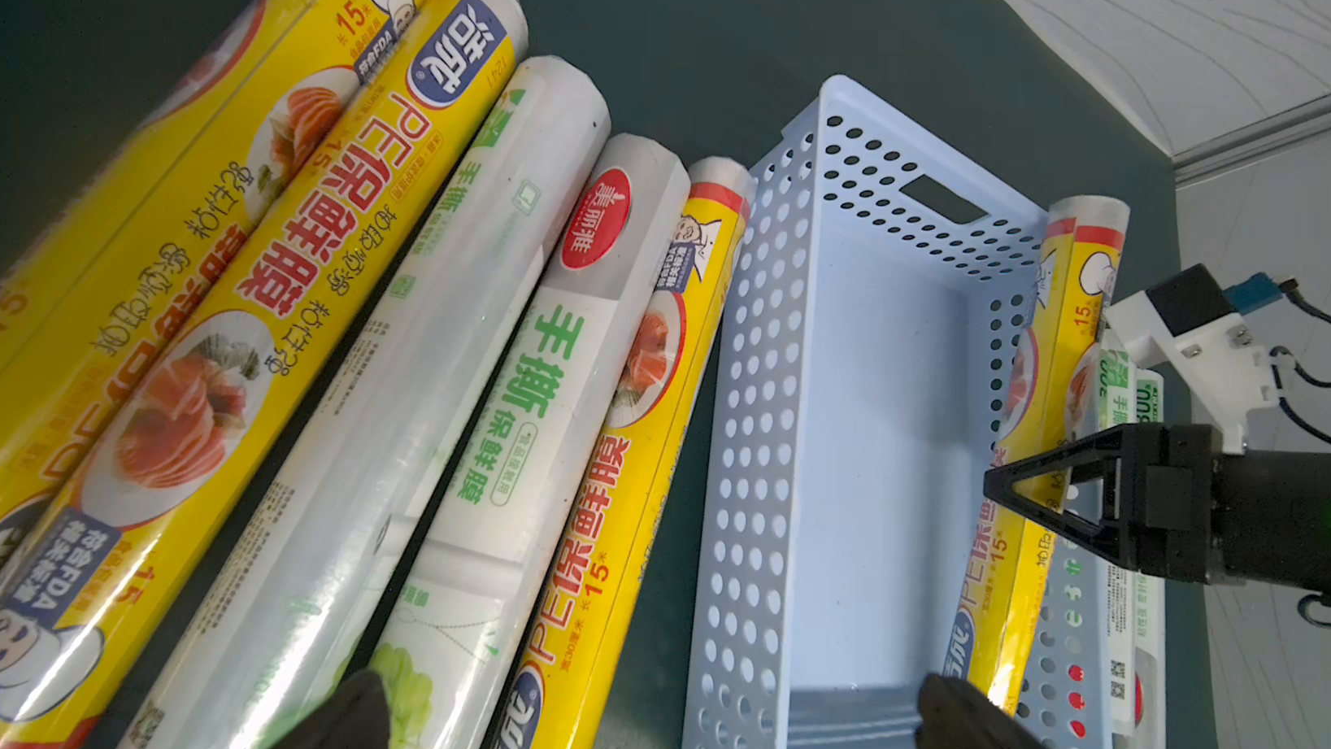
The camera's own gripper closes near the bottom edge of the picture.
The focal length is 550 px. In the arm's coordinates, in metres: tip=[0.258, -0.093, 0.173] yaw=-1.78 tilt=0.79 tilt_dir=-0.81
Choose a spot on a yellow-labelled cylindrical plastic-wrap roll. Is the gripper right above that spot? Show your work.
Yellow-labelled cylindrical plastic-wrap roll: pixel (11, 696)
Going straight down, the gripper lands at: (496, 595)
Error right in the picture ≈ -0.124 m
Error up in the picture ≈ -0.015 m
Picture right, in the arm's axes = (cos(yaw), sin(yaw)) = (cos(-1.78), sin(-1.78)) = (-0.208, -0.978)
Picture up, in the arm's axes = (-sin(yaw), cos(yaw)) = (0.978, -0.208)
Move = error right × picture right + error up × picture up = -0.124 × (-0.208, -0.978) + (-0.015) × (0.978, -0.208) = (0.011, 0.124) m
New position = tip + move = (0.258, -0.093) + (0.011, 0.124) = (0.269, 0.031) m
Length of the move = √(0.011² + 0.124²) = 0.124 m
Lined up (within 0.02 m)? 0.124 ≥ 0.02, so no
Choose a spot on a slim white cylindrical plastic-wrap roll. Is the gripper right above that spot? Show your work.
Slim white cylindrical plastic-wrap roll: pixel (255, 666)
Going straight down, the gripper lands at: (496, 595)
Error right in the picture ≈ -0.071 m
Error up in the picture ≈ -0.013 m
Picture right, in the arm's axes = (cos(yaw), sin(yaw)) = (cos(-1.78), sin(-1.78)) = (-0.208, -0.978)
Picture up, in the arm's axes = (-sin(yaw), cos(yaw)) = (0.978, -0.208)
Move = error right × picture right + error up × picture up = -0.071 × (-0.208, -0.978) + (-0.013) × (0.978, -0.208) = (0.002, 0.072) m
New position = tip + move = (0.258, -0.093) + (0.002, 0.072) = (0.260, -0.021) m
Length of the move = √(0.002² + 0.072²) = 0.072 m
Lined up (within 0.02 m)? 0.072 ≥ 0.02, so no
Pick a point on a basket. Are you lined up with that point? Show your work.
Basket: pixel (878, 307)
Going straight down, the gripper lands at: (496, 595)
Error right in the picture ≈ 0.266 m
Error up in the picture ≈ 0.155 m
Picture right, in the arm's axes = (cos(yaw), sin(yaw)) = (cos(-1.78), sin(-1.78)) = (-0.208, -0.978)
Picture up, in the arm's axes = (-sin(yaw), cos(yaw)) = (0.978, -0.208)
Move = error right × picture right + error up × picture up = 0.266 × (-0.208, -0.978) + 0.155 × (0.978, -0.208) = (0.096, -0.292) m
New position = tip + move = (0.258, -0.093) + (0.096, -0.292) = (0.354, -0.385) m
Length of the move = √(0.096² + (-0.292)²) = 0.307 m
Lined up (within 0.02 m)? 0.307 ≥ 0.02, so no
